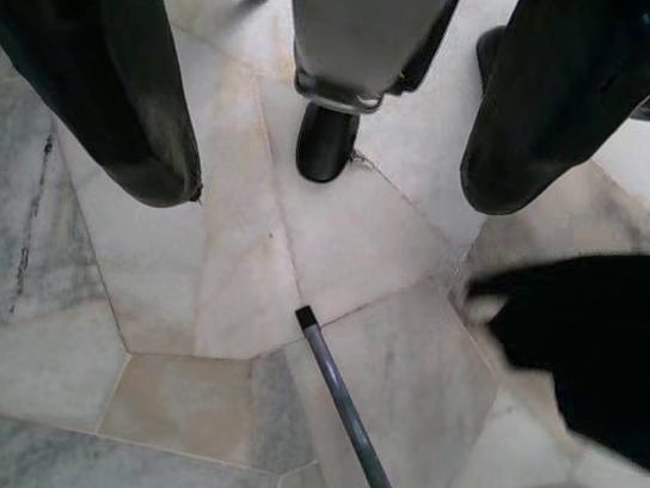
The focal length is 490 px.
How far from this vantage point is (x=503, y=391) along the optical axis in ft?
2.235

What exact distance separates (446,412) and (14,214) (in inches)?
25.17

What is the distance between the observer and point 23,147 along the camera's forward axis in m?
0.641

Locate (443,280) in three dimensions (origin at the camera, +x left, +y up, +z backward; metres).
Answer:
(-0.163, -0.049, -0.670)

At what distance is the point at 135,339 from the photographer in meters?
0.655

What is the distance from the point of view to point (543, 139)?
0.072 metres

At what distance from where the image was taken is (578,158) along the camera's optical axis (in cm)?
7.2

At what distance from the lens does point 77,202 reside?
25.37 inches

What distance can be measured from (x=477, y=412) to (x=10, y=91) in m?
0.769

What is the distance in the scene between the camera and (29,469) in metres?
0.648

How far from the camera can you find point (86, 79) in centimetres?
6.0

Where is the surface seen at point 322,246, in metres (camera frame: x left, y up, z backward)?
(0.004, -0.003, -0.654)

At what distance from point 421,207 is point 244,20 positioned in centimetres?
34.2

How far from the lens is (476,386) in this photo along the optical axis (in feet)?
2.233

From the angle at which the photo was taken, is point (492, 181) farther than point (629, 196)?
No

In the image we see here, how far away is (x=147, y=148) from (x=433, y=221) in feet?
2.029

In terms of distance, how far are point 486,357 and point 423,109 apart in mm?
354

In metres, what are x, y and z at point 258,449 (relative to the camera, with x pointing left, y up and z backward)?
(0.088, -0.272, -0.659)

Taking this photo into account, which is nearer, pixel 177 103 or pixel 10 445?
pixel 177 103

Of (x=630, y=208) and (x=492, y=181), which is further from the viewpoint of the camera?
(x=630, y=208)

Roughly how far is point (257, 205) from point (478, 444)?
447 mm
